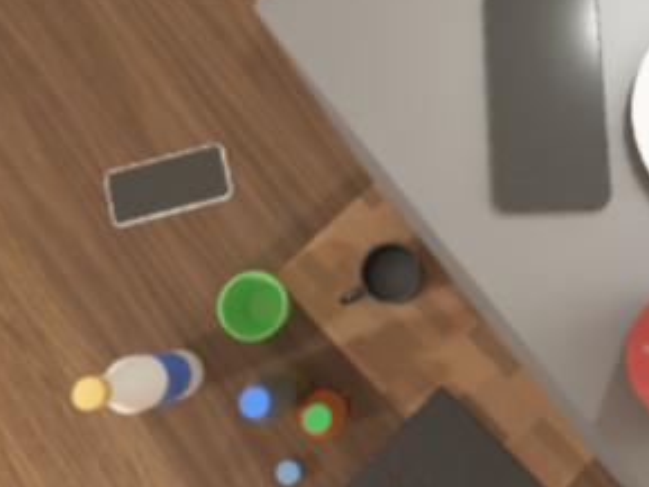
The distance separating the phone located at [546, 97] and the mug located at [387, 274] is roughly 557 millimetres.
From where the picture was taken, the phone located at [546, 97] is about 428 millimetres away.
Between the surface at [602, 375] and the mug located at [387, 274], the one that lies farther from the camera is the mug located at [387, 274].
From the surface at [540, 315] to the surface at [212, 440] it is 659 millimetres.
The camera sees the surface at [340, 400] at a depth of 896 millimetres.
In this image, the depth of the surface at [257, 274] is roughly 928 millimetres.
